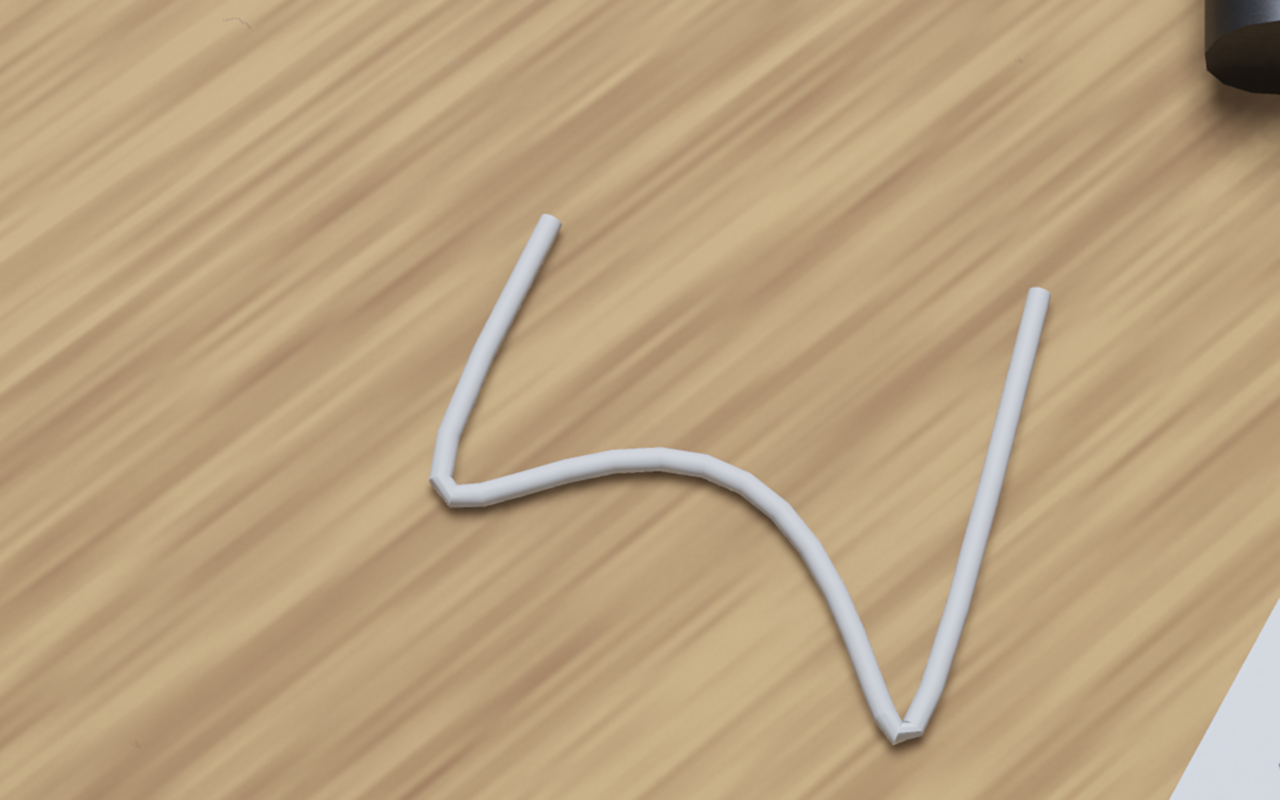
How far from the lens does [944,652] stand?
1.691ft

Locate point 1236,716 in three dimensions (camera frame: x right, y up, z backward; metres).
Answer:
(0.096, -0.051, -0.517)

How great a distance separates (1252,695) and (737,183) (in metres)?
0.123

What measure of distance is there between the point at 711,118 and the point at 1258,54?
0.309 feet

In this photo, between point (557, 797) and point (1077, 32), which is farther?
point (1077, 32)

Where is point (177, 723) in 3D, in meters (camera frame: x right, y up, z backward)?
(-0.074, -0.052, -0.512)

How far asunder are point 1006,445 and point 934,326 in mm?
26

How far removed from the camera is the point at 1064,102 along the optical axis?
21.97 inches

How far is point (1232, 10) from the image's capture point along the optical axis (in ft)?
1.776

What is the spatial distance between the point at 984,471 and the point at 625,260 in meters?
0.071

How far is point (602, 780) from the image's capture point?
1.674 feet

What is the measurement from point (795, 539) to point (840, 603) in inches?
0.52

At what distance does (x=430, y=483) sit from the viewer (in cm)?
52.7

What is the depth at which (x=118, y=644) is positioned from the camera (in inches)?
20.34

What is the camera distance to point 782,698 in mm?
516

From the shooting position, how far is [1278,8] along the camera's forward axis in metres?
0.536

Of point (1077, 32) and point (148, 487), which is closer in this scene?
point (148, 487)

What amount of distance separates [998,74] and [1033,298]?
4.5 centimetres

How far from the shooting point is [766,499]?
0.525m

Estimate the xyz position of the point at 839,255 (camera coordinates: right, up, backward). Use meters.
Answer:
(0.034, 0.025, -0.546)

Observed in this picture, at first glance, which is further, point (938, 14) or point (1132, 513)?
point (938, 14)
